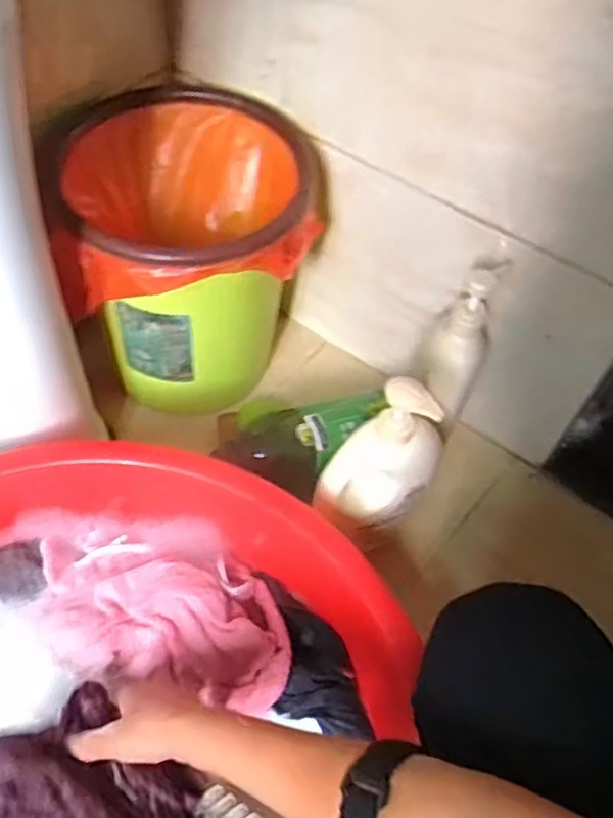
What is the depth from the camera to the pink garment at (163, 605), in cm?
68.5
